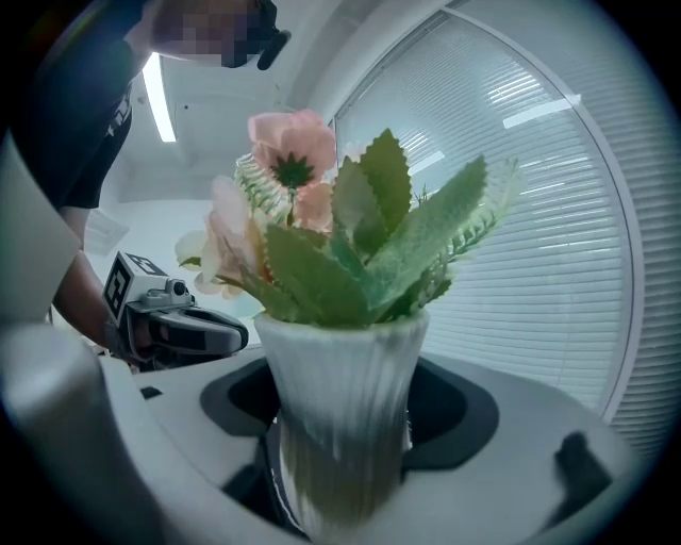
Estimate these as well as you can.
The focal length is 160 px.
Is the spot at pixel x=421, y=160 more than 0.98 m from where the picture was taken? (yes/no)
no
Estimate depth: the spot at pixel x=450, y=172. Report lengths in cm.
41.5
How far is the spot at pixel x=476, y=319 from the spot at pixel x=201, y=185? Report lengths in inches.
168.0
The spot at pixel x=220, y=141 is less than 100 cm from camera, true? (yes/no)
no
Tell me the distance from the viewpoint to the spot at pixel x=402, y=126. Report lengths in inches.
21.5
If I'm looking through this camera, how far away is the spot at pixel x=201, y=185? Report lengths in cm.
243.0
